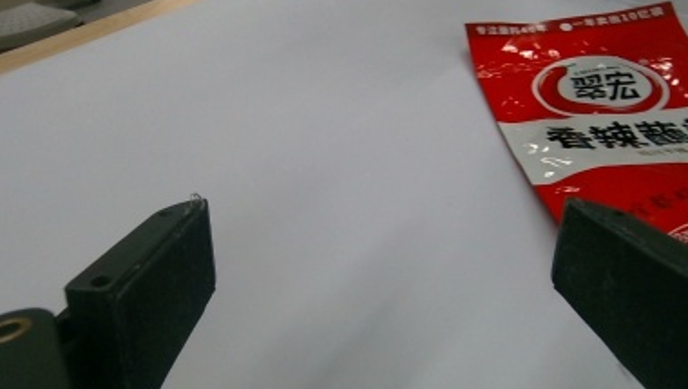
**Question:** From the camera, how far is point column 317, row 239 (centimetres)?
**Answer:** Estimated at 20.3 cm.

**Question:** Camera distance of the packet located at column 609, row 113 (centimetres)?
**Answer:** 24.9 cm.

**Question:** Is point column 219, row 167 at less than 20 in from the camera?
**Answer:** yes

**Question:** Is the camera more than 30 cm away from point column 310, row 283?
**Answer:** no

